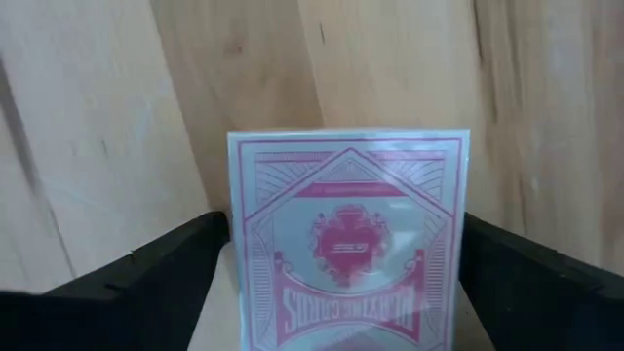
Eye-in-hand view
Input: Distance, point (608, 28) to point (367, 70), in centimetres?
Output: 7
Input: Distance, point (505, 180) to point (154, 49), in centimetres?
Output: 11
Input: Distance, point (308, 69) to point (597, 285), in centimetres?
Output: 8
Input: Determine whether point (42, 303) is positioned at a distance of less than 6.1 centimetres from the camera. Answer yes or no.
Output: Yes.
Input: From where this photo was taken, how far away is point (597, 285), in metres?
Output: 0.06
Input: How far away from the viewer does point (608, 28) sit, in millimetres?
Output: 89
